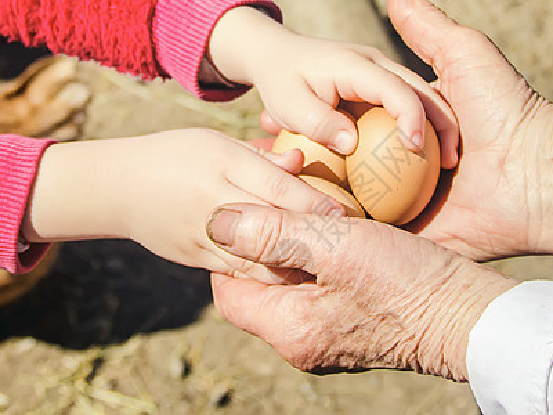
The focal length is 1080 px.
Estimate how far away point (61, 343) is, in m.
0.886
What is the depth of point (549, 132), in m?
0.659
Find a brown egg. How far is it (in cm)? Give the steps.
Pixel: (391, 169)
Endpoints: (372, 108), (408, 222)
Span in the image = √((408 − 372)² + (222 − 108)²) = 120 px
Physical span ≈ 6.6 cm
Depth = focal length × physical span / span in the image = 1080 × 6.6 / 120 = 59.4 cm
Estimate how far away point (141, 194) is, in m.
0.571
